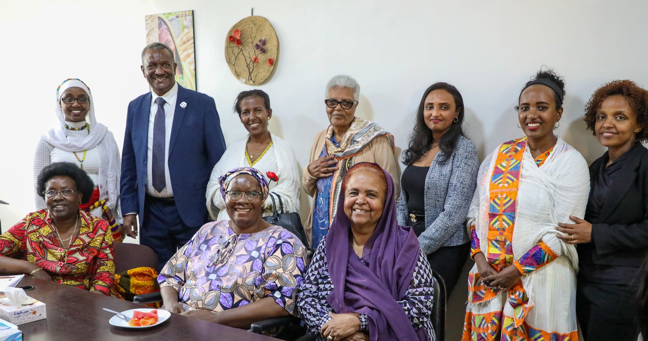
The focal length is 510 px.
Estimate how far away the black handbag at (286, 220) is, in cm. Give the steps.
Edges: (262, 217), (310, 249)
True size ≈ 36.0 cm
Size in the image = sqrt((310 - 262)^2 + (249 - 217)^2) = 58 px
Distance = focal length * true size / size in the image = 510 * 36.0 / 58 = 316.6 cm
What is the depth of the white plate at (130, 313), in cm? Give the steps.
Edges: (109, 319), (169, 316)
True size ≈ 23.2 cm
Size in the image = sqrt((169 - 109)^2 + (319 - 316)^2) = 60 px
Distance = focal length * true size / size in the image = 510 * 23.2 / 60 = 197.2 cm
